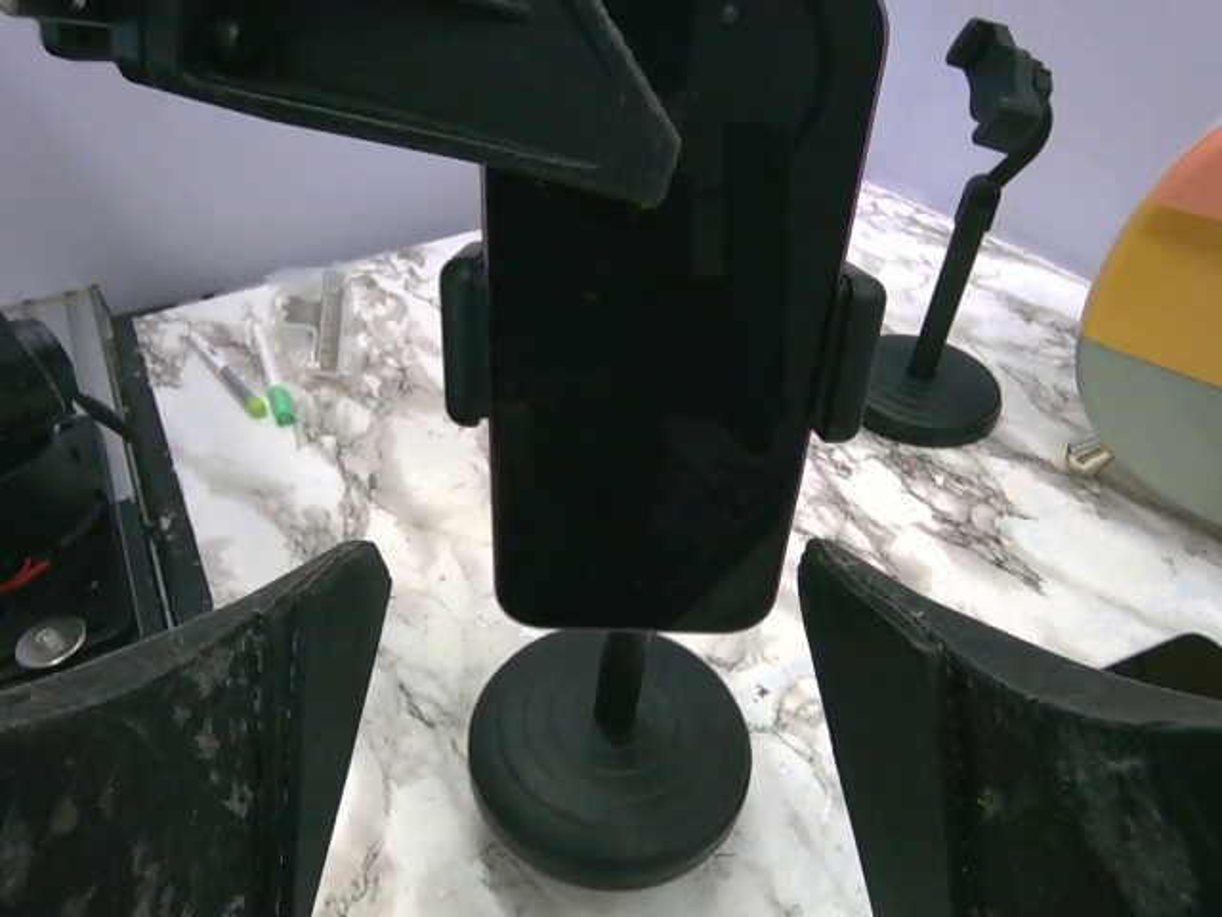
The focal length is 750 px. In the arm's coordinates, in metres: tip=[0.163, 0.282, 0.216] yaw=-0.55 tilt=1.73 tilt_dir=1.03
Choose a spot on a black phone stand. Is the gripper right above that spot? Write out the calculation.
Black phone stand: at (936, 396)
Spot straight below the gripper: (590, 875)
Error right in the picture: about 0.221 m
Error up in the picture: about 0.305 m
Picture right, in the arm's axes = (cos(yaw), sin(yaw)) = (cos(-0.55), sin(-0.55)) = (0.853, -0.523)
Picture up, in the arm's axes = (-sin(yaw), cos(yaw)) = (0.523, 0.853)
Move = error right * picture right + error up * picture up = 0.221 * (0.853, -0.523) + 0.305 * (0.523, 0.853) = (0.348, 0.145) m
Goal = tip + move = (0.163, 0.282) + (0.348, 0.145) = (0.511, 0.427) m
Length of the move = sqrt(0.348^2 + 0.145^2) = 0.377 m
Lined up (within 0.02 m)? 0.377 >= 0.02, so no
